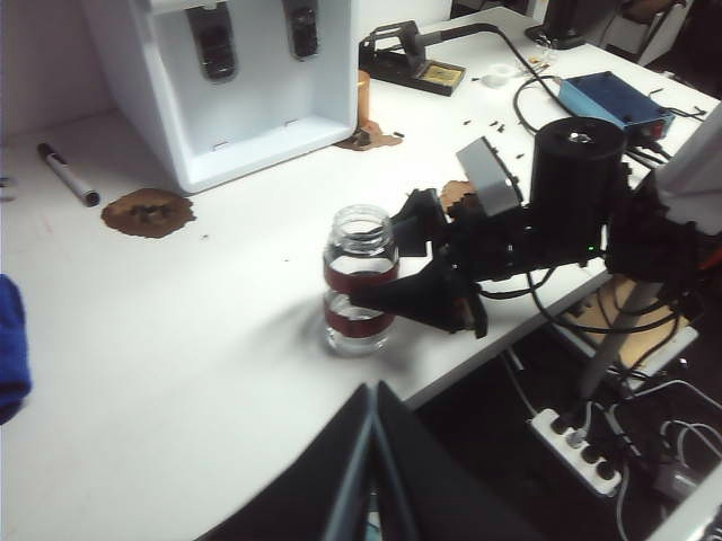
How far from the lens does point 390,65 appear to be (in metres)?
0.84

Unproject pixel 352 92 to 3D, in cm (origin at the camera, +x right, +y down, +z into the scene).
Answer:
(-2.4, -23.4, 66.8)

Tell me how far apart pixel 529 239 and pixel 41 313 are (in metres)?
0.46

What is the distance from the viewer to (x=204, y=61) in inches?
20.94

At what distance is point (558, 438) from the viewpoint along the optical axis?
116.0 centimetres

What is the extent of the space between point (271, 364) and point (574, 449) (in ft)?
3.02

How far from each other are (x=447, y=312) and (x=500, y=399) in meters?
0.98

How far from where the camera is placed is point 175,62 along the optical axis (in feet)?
1.79

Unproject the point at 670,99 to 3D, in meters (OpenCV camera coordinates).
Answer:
(0.474, -0.274, 0.813)

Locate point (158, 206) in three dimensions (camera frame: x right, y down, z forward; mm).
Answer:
(-252, -78, 608)

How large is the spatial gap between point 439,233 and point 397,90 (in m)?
0.46

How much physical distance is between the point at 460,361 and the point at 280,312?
18.1 cm

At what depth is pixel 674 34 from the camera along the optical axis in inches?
94.34

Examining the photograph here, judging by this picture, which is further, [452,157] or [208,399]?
[452,157]

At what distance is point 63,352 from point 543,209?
0.44 meters

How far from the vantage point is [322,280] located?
53.5 centimetres

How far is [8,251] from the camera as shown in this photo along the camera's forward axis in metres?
0.56

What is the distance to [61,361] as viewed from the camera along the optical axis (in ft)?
1.53

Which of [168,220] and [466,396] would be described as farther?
[466,396]

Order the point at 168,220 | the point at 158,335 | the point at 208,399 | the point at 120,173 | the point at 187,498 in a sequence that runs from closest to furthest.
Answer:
the point at 187,498
the point at 208,399
the point at 158,335
the point at 168,220
the point at 120,173

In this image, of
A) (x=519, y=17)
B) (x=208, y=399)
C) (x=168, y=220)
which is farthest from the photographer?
(x=519, y=17)

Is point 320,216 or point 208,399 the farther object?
point 320,216

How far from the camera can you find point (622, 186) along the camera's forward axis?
1.165 ft
